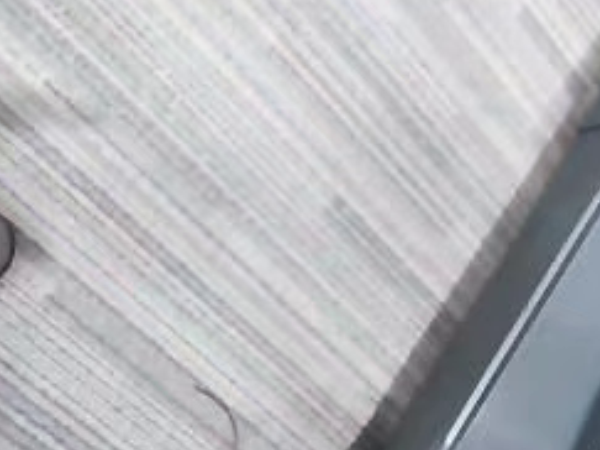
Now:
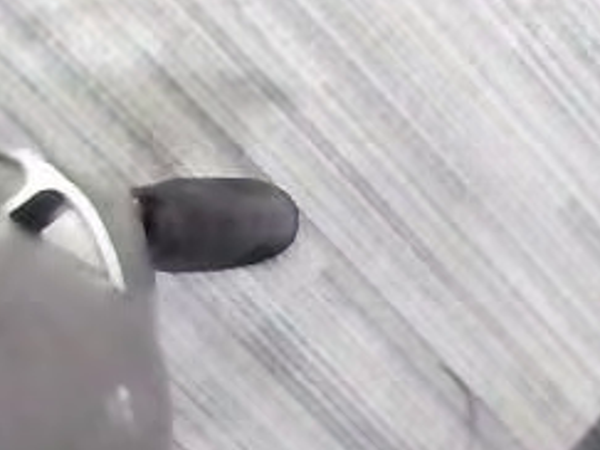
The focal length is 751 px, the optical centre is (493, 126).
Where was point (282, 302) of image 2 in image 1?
out of view
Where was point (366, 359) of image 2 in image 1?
[108, 391]
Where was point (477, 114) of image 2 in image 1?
[232, 115]
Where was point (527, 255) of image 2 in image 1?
[291, 260]
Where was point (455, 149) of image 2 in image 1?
[208, 152]
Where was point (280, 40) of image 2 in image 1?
out of view
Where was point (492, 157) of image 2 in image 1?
[250, 159]
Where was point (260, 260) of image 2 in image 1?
out of view
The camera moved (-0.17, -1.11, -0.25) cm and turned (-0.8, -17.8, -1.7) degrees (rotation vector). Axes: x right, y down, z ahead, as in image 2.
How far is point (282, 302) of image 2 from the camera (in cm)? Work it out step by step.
Same point in image 1: out of view, so can't triangulate
Depth by eye: about 56.5 cm
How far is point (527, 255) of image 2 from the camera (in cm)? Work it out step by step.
Same point in image 1: (291, 260)
Lens distortion: small
With the camera's turn undone = (291, 260) rotated by (0.8, 17.8, 1.7) degrees = (526, 242)
Disparity in y = 242 - 255 = -13 px
Pixels from centre = 242 - 126 = 116 px
Depth = (focal length * move down - pixels from centre * move ahead) / disparity = (751 * (-1.11) - 116 * (-0.25)) / (-13) = (-833.61 - (-29)) / (-13) = -804.61 / (-13) = 61.9 cm
